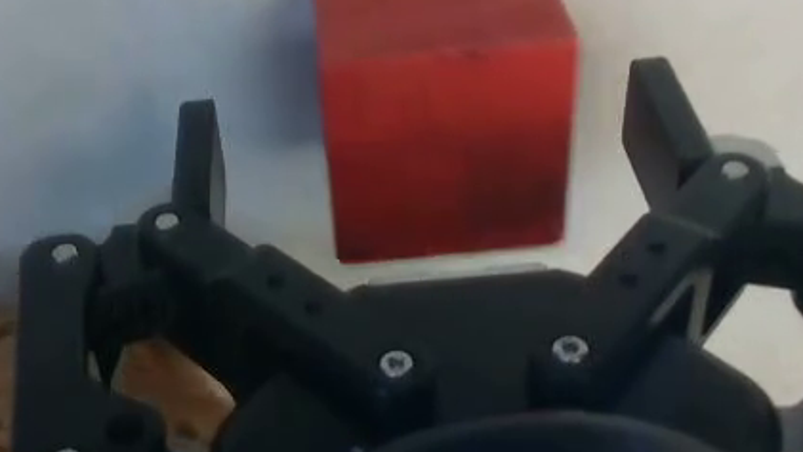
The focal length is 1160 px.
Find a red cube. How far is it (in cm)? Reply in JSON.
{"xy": [445, 39], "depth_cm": 21.2}
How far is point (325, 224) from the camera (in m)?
0.303
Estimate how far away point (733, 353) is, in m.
0.336
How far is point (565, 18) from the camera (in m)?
0.214
